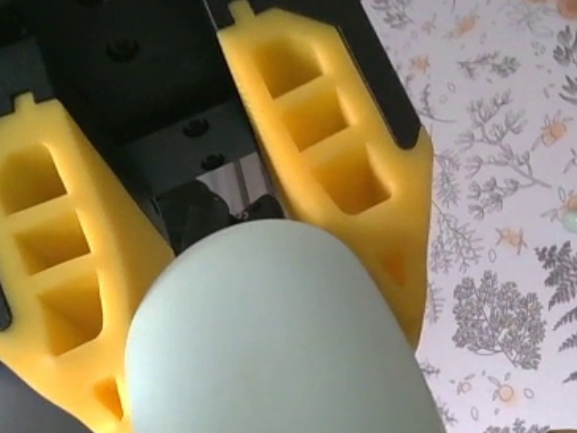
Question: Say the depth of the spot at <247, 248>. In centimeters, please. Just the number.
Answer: 9.6

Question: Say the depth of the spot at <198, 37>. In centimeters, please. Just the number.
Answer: 13.4

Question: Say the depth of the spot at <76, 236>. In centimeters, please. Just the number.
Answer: 10.6

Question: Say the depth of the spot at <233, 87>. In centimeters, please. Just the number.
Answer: 14.7

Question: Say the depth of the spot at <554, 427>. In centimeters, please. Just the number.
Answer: 32.0

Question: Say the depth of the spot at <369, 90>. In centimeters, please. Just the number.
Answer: 10.5

